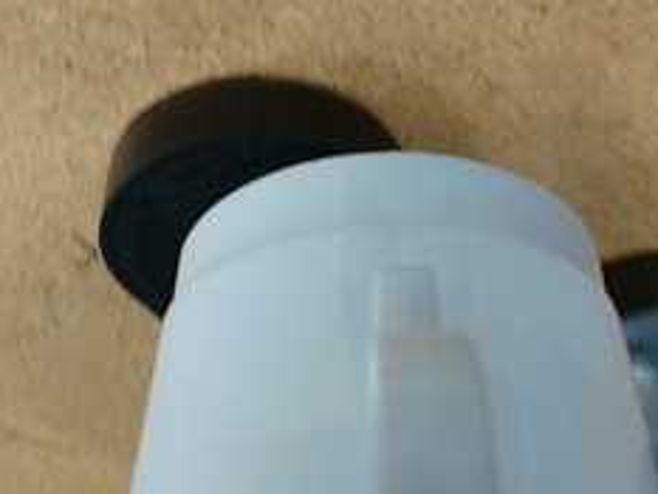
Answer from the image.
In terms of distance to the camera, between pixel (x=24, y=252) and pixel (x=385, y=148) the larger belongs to pixel (x=24, y=252).
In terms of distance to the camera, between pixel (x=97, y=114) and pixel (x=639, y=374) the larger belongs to pixel (x=639, y=374).
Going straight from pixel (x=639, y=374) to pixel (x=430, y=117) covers 5.9 inches.
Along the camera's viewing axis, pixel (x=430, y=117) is 12.4 inches out.
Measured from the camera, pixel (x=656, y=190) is 13.9 inches away.
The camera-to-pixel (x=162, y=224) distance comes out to 12.2 inches.
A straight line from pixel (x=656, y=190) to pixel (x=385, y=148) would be 4.8 inches long.
